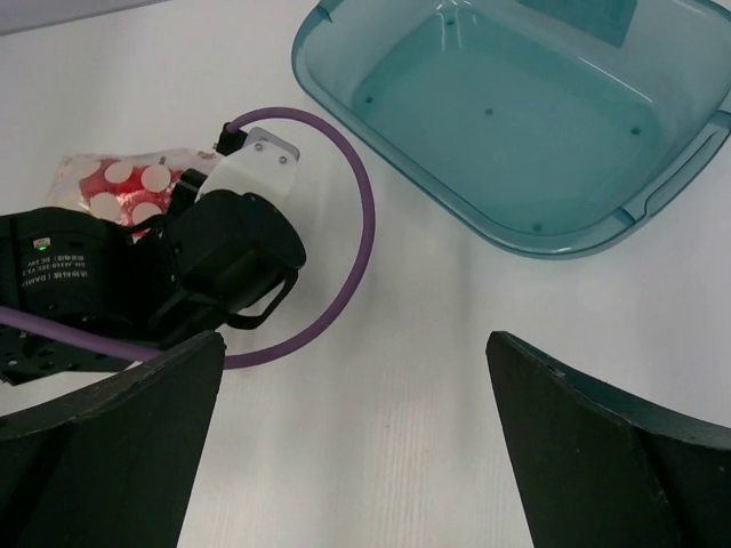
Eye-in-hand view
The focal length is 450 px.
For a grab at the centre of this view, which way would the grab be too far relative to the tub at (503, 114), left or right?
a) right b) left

b

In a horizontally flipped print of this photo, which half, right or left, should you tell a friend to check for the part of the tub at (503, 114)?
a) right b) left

b

